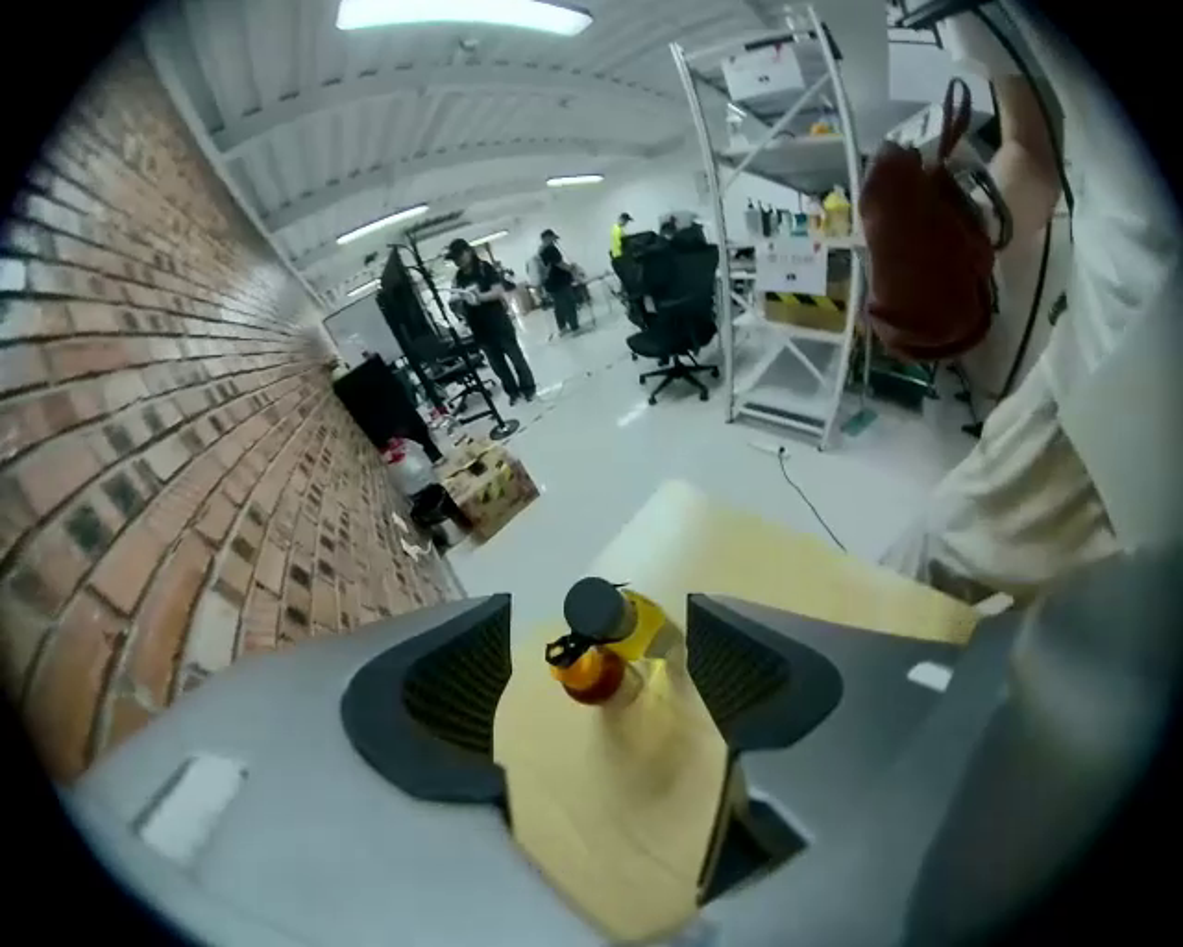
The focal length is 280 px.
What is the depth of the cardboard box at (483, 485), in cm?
142.3
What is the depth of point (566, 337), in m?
4.012
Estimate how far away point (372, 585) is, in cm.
56.7
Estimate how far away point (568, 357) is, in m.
3.278
